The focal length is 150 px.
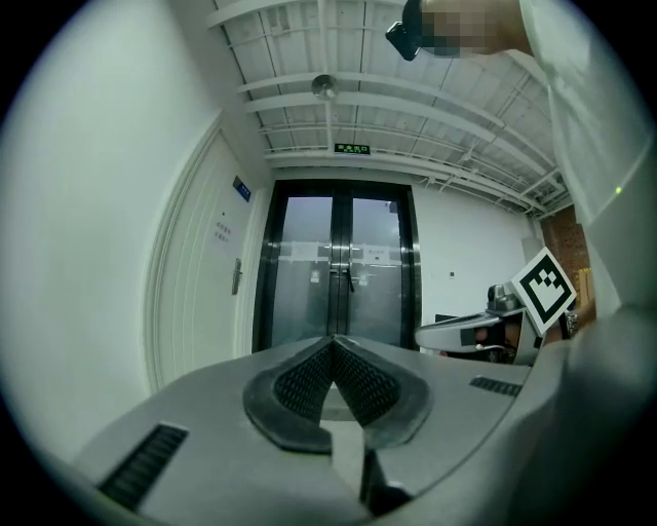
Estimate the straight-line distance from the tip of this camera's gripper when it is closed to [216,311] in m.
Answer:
1.372

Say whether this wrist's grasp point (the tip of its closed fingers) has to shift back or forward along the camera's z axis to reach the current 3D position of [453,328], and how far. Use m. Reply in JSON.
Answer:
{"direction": "forward", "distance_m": 0.029}

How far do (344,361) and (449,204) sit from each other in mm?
2524

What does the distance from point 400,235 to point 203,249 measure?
2043mm

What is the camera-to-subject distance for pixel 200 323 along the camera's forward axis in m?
0.891

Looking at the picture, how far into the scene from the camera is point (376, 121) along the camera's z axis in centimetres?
127.6

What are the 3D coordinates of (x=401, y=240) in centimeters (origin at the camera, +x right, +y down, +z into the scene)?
(91.8, -26.8, 184.2)

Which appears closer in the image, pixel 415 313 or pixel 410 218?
pixel 415 313

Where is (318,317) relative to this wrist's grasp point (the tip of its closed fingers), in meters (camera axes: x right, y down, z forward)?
(-0.125, 0.584, 1.598)

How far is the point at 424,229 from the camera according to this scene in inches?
68.01

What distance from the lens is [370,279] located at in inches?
69.39

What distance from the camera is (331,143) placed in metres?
1.355

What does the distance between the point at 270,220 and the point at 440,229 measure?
219.1cm

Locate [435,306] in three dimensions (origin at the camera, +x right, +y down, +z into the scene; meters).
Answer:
(1.223, 0.512, 1.542)

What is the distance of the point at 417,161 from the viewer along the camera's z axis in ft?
4.821

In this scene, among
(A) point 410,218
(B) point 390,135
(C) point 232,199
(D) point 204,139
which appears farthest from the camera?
(A) point 410,218

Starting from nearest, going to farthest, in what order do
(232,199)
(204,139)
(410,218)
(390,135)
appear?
(204,139) → (232,199) → (390,135) → (410,218)

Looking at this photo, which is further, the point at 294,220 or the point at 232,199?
the point at 294,220

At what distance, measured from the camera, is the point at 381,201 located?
1.962 meters

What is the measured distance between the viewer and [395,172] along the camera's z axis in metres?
1.912

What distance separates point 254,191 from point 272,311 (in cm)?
139.0

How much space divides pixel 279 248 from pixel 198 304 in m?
1.154

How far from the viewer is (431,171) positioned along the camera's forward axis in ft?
5.140

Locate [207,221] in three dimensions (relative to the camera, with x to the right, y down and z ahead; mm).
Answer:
(-879, -296, 942)

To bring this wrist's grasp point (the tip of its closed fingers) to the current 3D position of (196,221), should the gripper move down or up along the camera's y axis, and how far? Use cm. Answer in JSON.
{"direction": "up", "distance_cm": 32.7}

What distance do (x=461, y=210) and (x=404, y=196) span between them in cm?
87.0

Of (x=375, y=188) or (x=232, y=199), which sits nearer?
(x=232, y=199)
